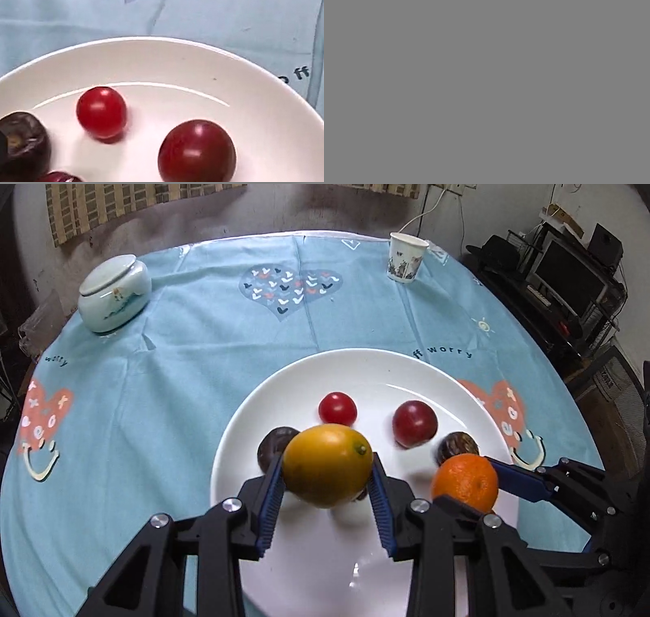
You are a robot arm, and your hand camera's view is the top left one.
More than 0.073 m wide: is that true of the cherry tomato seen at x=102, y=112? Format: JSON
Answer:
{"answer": false}
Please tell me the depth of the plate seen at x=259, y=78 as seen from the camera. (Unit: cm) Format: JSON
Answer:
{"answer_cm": 20.7}
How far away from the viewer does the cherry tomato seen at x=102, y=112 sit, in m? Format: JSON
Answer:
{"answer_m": 0.215}
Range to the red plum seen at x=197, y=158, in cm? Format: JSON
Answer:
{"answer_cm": 17.7}
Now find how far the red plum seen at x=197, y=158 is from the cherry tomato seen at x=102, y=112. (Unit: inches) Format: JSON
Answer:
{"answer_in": 2.7}
